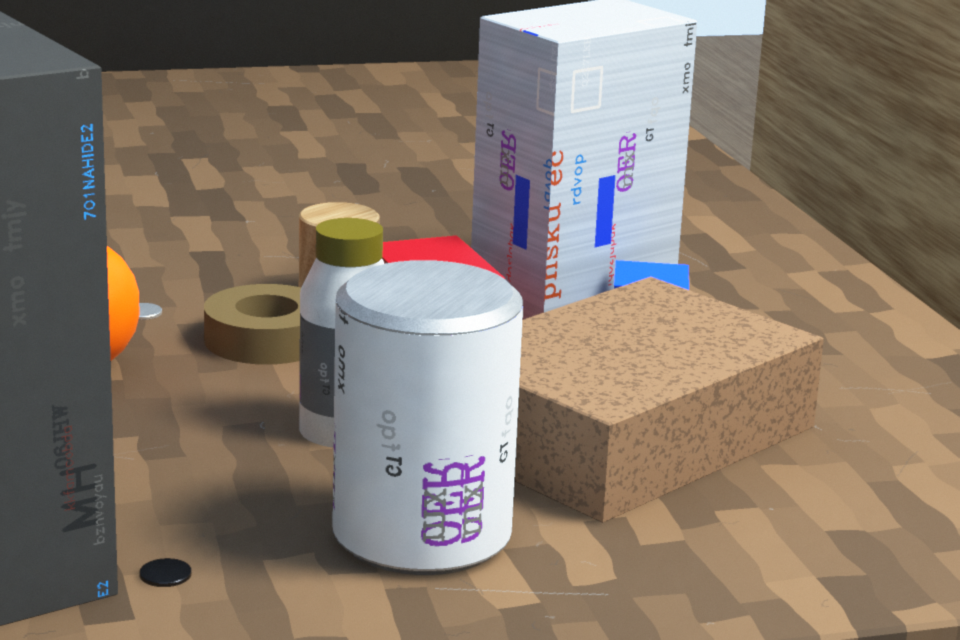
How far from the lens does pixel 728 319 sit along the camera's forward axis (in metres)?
0.942

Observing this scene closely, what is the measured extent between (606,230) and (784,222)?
0.231m

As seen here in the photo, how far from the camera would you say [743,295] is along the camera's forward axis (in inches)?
43.55

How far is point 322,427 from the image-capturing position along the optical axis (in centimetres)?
90.0

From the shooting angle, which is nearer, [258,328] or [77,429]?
[77,429]

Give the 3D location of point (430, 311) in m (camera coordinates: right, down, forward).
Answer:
(-0.019, -0.003, 0.762)

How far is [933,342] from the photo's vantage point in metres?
1.051

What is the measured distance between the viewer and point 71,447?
0.737 meters

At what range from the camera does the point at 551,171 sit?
996mm

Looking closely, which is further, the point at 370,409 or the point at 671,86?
the point at 671,86

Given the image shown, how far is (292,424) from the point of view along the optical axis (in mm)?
924

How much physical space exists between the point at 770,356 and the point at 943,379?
0.480ft

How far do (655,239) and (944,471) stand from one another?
225 millimetres

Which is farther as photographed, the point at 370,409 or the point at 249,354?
the point at 249,354

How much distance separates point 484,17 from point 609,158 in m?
0.096

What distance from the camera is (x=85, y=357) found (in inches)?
28.65

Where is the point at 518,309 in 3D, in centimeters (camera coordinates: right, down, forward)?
(1.5, -0.4, 77.8)
